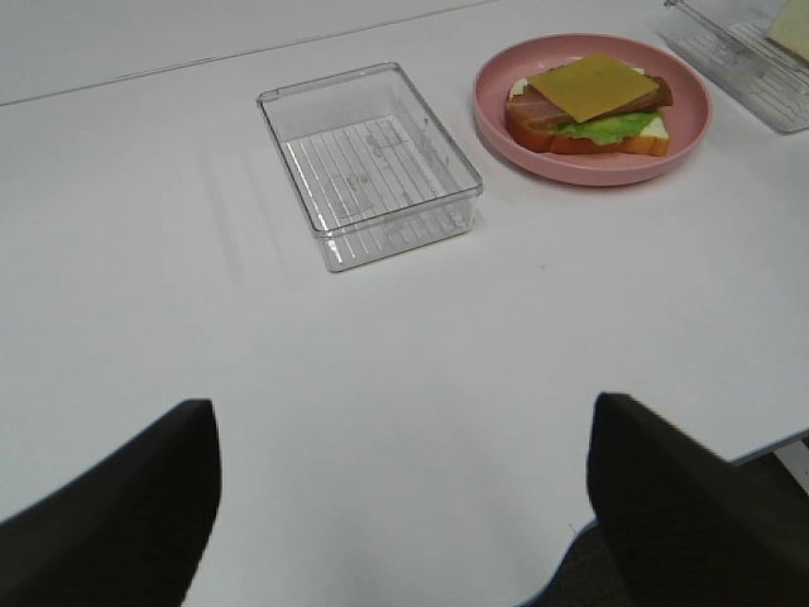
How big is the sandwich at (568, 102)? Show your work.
Actual size ~ 14.2 cm
Edge pixels: (506, 102), (669, 104)
Size in the image = sqrt((669 - 506)**2 + (104 - 102)**2) = 163 px
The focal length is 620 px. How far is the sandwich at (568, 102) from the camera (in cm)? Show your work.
Depth = focal length * actual size / size in the image = 620 * 14.2 / 163 = 54.0 cm
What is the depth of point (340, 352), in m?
0.428
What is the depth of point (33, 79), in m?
0.660
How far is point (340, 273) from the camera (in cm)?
47.5
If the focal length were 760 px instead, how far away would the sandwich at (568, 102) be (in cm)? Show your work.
Depth = focal length * actual size / size in the image = 760 * 14.2 / 163 = 66.2 cm
